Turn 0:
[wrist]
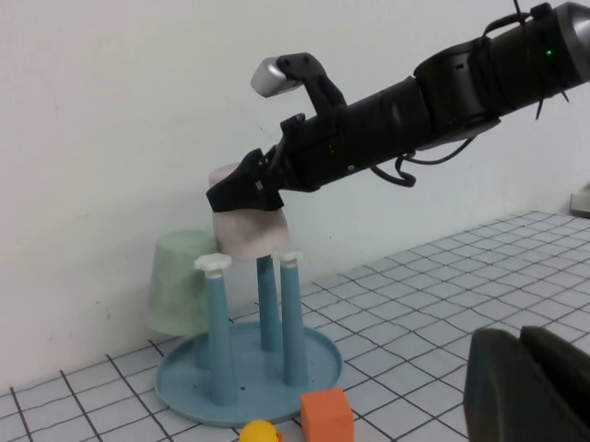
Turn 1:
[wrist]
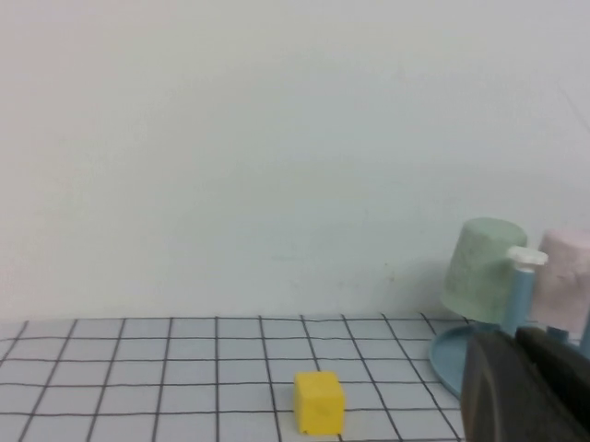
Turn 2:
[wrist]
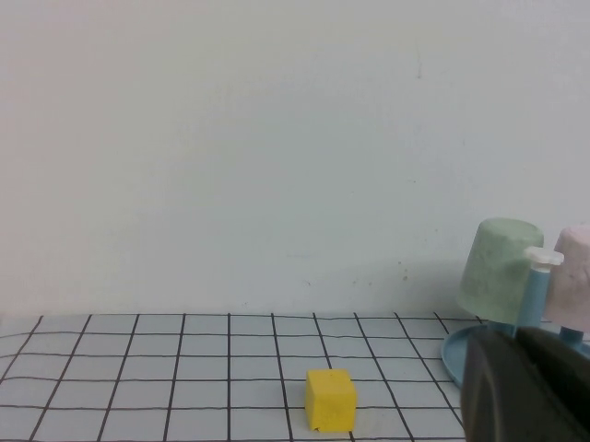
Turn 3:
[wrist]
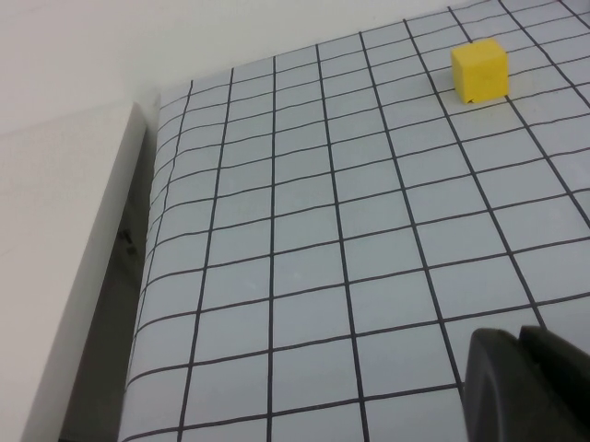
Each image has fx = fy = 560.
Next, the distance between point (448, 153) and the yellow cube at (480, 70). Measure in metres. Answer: 0.077
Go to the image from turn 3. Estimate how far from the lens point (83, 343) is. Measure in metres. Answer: 0.415
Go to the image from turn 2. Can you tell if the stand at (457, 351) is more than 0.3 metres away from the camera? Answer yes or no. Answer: yes
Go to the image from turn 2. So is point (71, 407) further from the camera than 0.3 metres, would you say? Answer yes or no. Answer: yes
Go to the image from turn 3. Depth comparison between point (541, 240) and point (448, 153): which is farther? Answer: point (448, 153)
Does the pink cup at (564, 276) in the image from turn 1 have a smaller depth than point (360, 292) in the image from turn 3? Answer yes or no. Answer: no
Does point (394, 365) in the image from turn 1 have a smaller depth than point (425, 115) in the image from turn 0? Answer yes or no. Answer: no
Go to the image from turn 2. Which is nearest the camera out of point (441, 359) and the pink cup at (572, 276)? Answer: pink cup at (572, 276)
